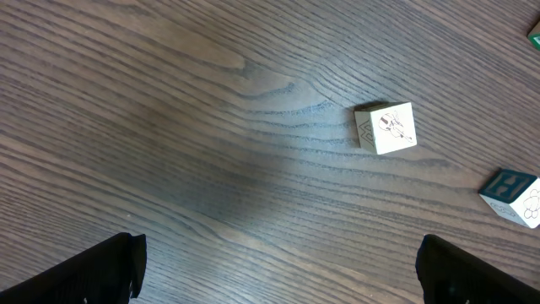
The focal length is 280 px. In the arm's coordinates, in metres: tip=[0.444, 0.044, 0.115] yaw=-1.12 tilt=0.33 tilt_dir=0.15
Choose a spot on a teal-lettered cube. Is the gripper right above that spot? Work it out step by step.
Teal-lettered cube: pixel (513, 197)
Going straight down, the gripper lands at: (253, 174)
Gap right in the image ≈ 0.201 m
Gap up in the image ≈ -0.015 m
Image right, in the arm's axes = (cos(yaw), sin(yaw)) = (cos(-1.12), sin(-1.12)) = (0.436, -0.900)
Image up, in the arm's axes = (-sin(yaw), cos(yaw)) = (0.900, 0.436)
Move = gap right * image right + gap up * image up = 0.201 * (0.436, -0.900) + (-0.015) * (0.900, 0.436) = (0.074, -0.187) m
Goal = tip + move = (0.444, 0.044) + (0.074, -0.187) = (0.518, -0.143) m
Length of the move = sqrt(0.074^2 + (-0.187)^2) = 0.201 m
Lined up (within 0.02 m)? 0.201 >= 0.02, so no
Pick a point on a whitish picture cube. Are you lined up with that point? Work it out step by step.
Whitish picture cube: pixel (386, 127)
Going straight down, the gripper lands at: (253, 174)
Gap right in the image ≈ 0.091 m
Gap up in the image ≈ 0.038 m
Image right, in the arm's axes = (cos(yaw), sin(yaw)) = (cos(-1.12), sin(-1.12)) = (0.436, -0.900)
Image up, in the arm's axes = (-sin(yaw), cos(yaw)) = (0.900, 0.436)
Move = gap right * image right + gap up * image up = 0.091 * (0.436, -0.900) + 0.038 * (0.900, 0.436) = (0.074, -0.065) m
Goal = tip + move = (0.444, 0.044) + (0.074, -0.065) = (0.518, -0.021) m
Length of the move = sqrt(0.074^2 + (-0.065)^2) = 0.098 m
Lined up (within 0.02 m)? 0.098 >= 0.02, so no
